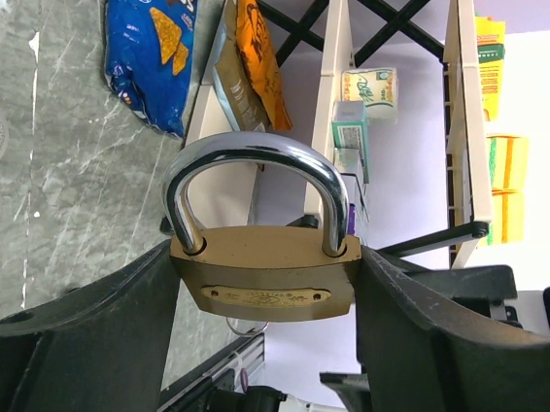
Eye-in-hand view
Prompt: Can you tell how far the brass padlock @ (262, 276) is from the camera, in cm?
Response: 12.6

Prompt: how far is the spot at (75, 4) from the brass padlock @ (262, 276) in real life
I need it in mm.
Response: 423

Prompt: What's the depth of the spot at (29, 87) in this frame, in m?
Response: 0.359

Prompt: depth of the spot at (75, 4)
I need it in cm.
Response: 40.6

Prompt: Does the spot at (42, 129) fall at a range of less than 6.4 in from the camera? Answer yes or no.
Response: No.

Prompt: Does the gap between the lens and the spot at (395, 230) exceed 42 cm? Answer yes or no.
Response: Yes.

